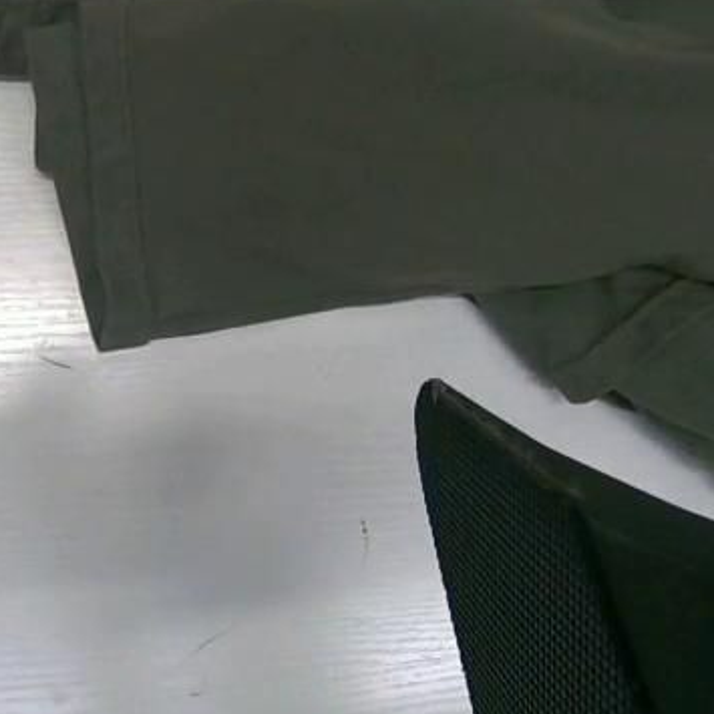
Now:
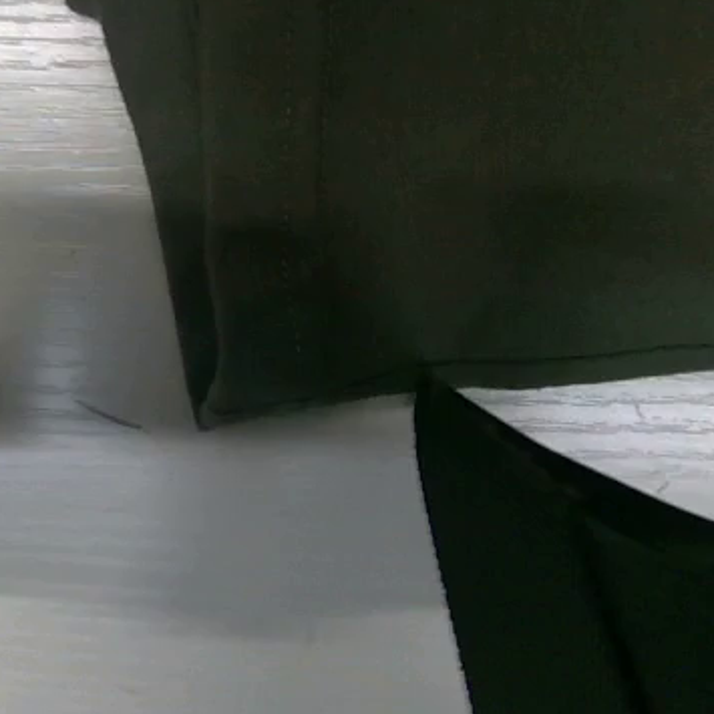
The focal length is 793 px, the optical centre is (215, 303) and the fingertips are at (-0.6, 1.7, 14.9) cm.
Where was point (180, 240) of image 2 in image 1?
[84, 259]
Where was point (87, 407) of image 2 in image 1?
[43, 358]
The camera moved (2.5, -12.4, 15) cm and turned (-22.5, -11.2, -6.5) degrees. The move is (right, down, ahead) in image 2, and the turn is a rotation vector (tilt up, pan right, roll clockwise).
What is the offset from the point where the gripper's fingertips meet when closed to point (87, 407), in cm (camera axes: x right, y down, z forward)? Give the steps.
In image 1: (43, 358)
Lens distortion: small
Without the rotation = (43, 358) rotated by (22.5, 11.2, 6.5) degrees = (210, 27)
Disparity in y = 27 - 407 = -380 px
Pixels from centre = 27 - 303 = -276 px
Depth = (focal length · move down - pixels from centre · move ahead) / disparity = (793 · (-12.4) - (-276) · 15) / (-380) = (-9833.2 - (-4140)) / (-380) = -5693.2 / (-380) = 15.0 cm
Right of the camera = (x - centre x) · depth / focal length = (87 - 215) · 15.0 / 793 = -2.4 cm
Down from the camera = (y - centre y) · depth / focal length = (407 - 303) · 15.0 / 793 = 2.0 cm
From the fingertips = (right, down, depth) - fingertips = (-2.4, 2.0, 15.0) - (-0.6, 1.7, 14.9) = (-1.8, 0.3, 0.1) cm
Between the fingers? yes
